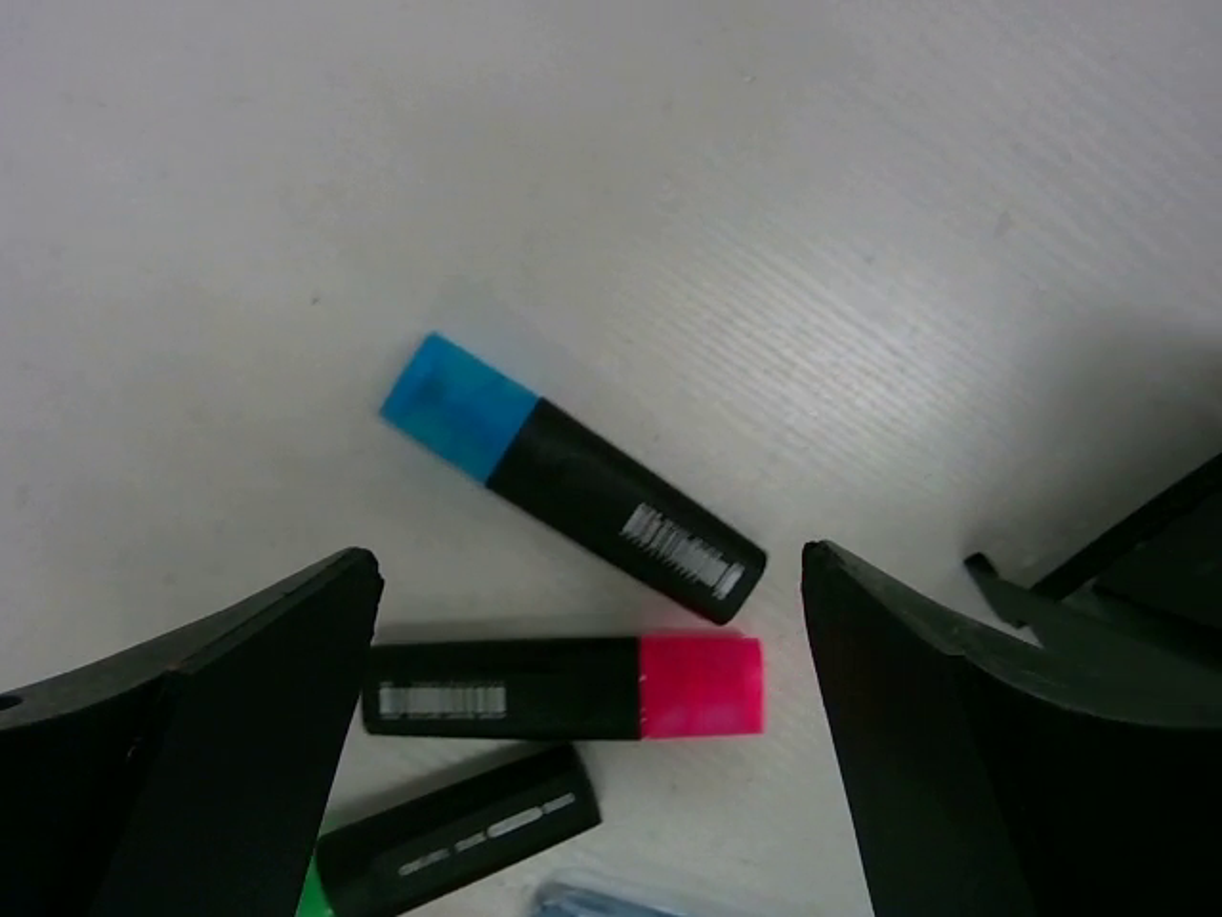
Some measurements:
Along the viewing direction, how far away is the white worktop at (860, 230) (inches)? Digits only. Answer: 7.9
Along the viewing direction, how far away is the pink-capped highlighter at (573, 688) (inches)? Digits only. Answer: 7.6
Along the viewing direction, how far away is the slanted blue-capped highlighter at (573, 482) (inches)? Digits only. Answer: 7.6
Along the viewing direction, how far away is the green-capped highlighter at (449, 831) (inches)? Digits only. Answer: 7.8
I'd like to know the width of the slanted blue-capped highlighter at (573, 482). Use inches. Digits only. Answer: 1.0
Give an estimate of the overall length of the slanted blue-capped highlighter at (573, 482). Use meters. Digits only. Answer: 0.107
